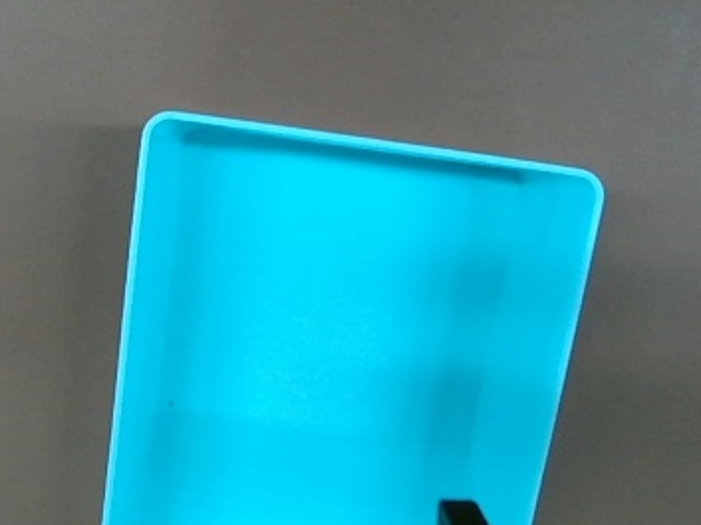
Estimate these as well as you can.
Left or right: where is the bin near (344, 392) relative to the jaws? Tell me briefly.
The bin near (344, 392)? right.
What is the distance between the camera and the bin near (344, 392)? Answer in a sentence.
It's 50.5 cm away.
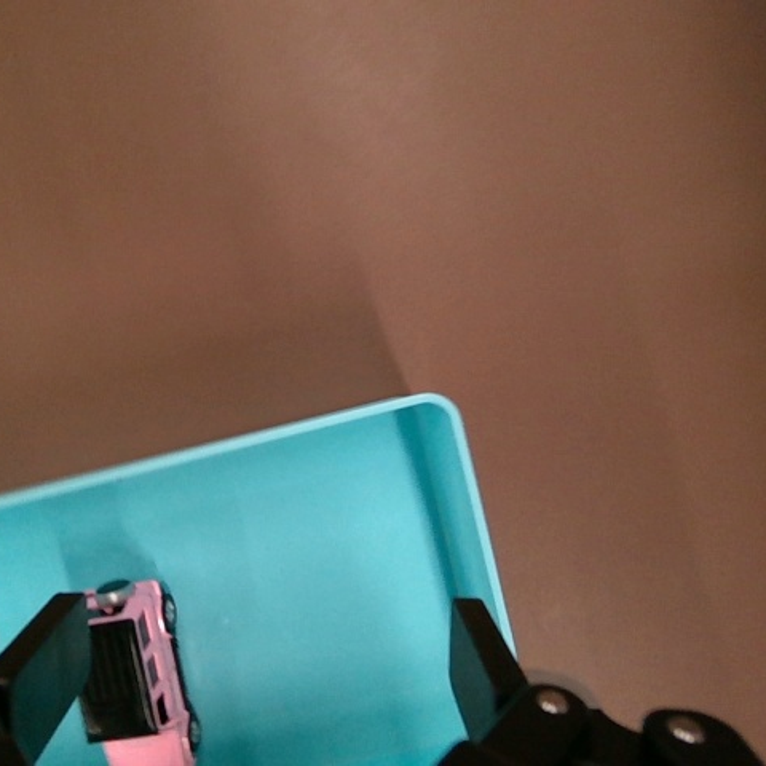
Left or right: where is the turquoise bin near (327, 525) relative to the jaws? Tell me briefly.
The turquoise bin near (327, 525)? right.
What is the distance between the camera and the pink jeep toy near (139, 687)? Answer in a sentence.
It's 31.9 cm away.
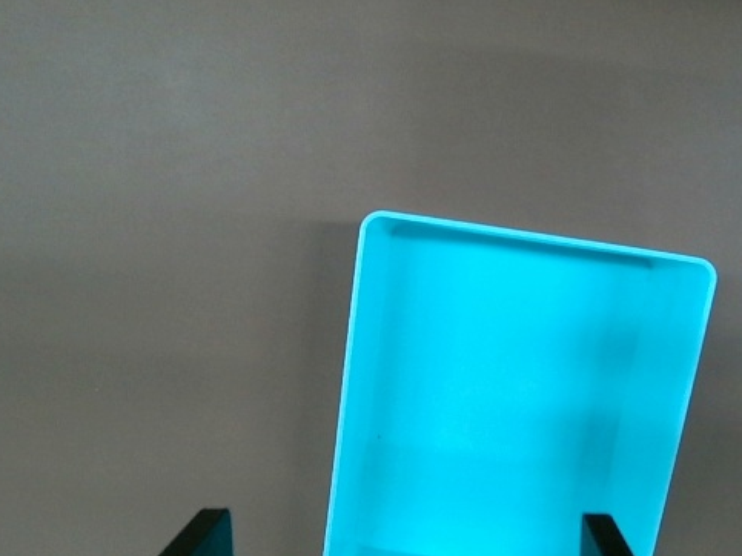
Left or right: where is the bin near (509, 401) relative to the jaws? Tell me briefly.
The bin near (509, 401)? right.
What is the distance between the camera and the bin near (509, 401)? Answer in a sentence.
It's 50.2 cm away.
